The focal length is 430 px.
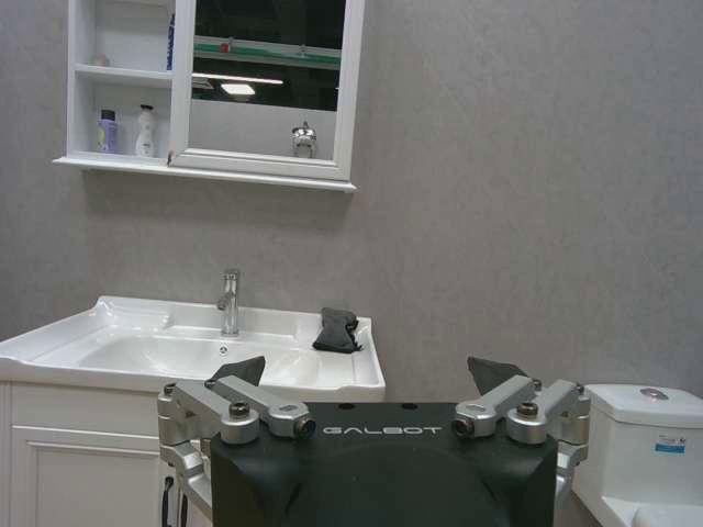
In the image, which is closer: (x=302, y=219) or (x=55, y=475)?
(x=55, y=475)

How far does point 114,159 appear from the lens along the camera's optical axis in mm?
1107

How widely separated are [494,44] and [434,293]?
2.392 feet

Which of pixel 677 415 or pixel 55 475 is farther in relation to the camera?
pixel 677 415

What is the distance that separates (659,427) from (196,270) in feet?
4.517

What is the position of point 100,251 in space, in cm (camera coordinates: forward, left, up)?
(123.8, 71.0, 4.4)

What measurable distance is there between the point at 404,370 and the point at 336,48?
3.040 feet

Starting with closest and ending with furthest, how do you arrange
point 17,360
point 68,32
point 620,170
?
point 17,360
point 68,32
point 620,170

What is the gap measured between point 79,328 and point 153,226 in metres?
0.336

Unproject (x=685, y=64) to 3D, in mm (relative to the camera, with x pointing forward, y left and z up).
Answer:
(1201, -982, 582)

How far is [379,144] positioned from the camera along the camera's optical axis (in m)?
1.215

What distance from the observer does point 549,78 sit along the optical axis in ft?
3.934

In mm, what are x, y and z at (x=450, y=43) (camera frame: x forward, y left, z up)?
(1184, -302, 629)

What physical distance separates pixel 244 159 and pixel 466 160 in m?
0.623

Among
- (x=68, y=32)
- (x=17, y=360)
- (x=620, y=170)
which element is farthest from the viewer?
(x=620, y=170)

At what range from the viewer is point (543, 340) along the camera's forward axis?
1288 mm

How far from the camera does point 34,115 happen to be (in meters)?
1.191

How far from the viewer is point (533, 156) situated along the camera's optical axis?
122.5 centimetres

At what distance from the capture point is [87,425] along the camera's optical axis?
0.827m

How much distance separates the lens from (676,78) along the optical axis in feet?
3.954

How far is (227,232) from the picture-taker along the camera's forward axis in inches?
48.69

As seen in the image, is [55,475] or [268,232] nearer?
[55,475]

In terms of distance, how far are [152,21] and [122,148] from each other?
356 mm
